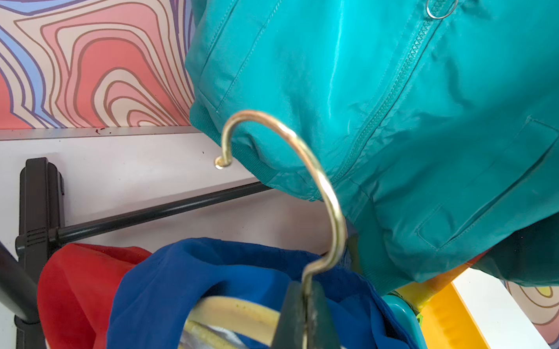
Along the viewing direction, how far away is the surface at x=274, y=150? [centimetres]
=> Around 24.2 cm
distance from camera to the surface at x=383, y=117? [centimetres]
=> Around 22.8 cm
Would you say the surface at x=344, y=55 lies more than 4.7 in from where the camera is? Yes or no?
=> Yes
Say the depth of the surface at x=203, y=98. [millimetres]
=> Around 212 mm
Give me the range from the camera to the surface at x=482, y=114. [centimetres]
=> Around 20.2 cm
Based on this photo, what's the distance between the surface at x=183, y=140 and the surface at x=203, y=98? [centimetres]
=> Around 34.8 cm
